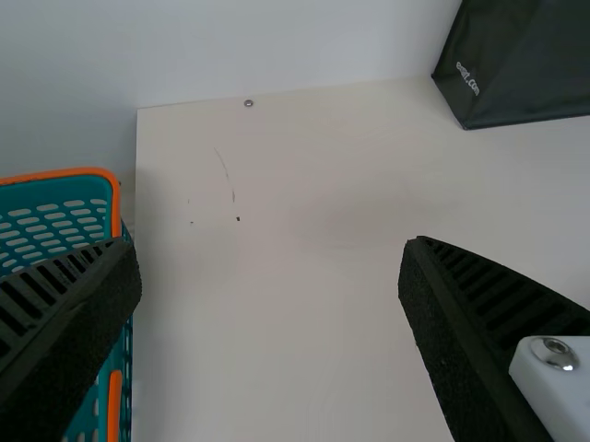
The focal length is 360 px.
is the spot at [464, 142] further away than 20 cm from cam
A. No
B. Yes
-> B. Yes
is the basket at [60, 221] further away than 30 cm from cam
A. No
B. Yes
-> B. Yes
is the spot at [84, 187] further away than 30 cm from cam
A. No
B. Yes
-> B. Yes
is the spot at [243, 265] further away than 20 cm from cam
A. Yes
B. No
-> A. Yes
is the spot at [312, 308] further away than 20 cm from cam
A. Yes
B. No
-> A. Yes
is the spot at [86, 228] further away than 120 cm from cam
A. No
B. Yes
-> A. No
